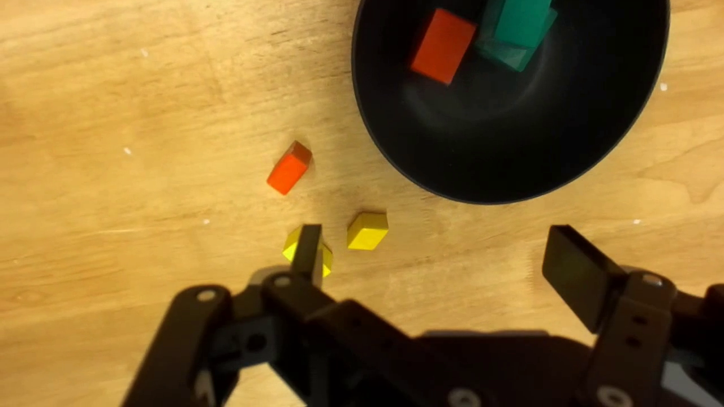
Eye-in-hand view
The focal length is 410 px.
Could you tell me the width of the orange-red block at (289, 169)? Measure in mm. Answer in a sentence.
From the image, the width of the orange-red block at (289, 169) is estimated at 19 mm.
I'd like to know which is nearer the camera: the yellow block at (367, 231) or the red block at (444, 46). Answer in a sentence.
Comparing how far the yellow block at (367, 231) and the red block at (444, 46) are from the camera, the nearer is the red block.
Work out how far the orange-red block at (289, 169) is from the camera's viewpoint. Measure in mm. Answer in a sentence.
Seen from the camera, the orange-red block at (289, 169) lies at a depth of 281 mm.
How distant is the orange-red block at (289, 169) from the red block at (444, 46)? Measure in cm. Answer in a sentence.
The direct distance between the red block at (444, 46) and the orange-red block at (289, 169) works out to 12.6 cm.
